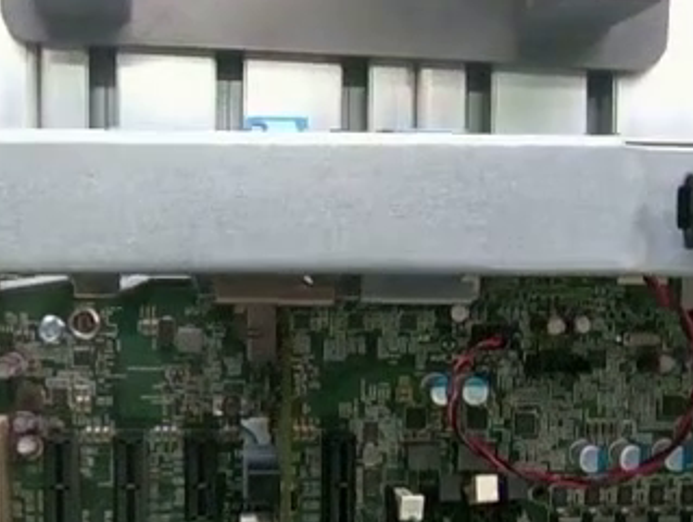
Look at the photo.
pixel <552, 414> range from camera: 26.6 centimetres
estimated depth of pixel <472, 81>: 28.5 centimetres
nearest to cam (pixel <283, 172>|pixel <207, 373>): Pixel <283, 172>
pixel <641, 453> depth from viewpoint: 26.9 centimetres
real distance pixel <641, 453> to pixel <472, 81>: 12.7 centimetres
